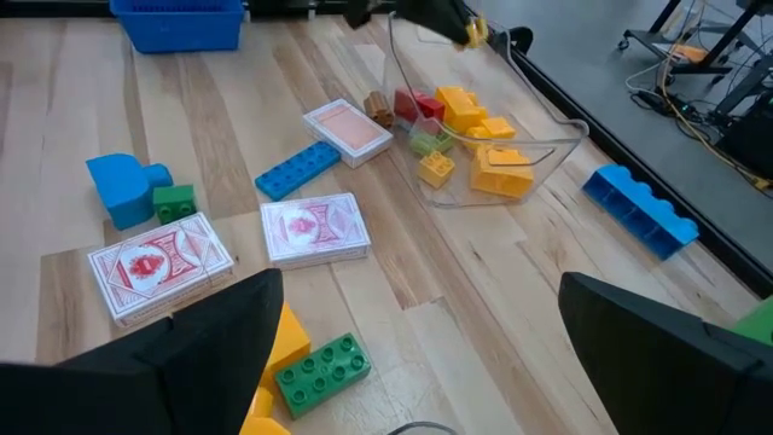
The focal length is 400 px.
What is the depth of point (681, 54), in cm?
295.4
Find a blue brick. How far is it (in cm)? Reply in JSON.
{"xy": [667, 231], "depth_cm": 44.3}
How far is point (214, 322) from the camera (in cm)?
7.3
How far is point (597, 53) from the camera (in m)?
3.049
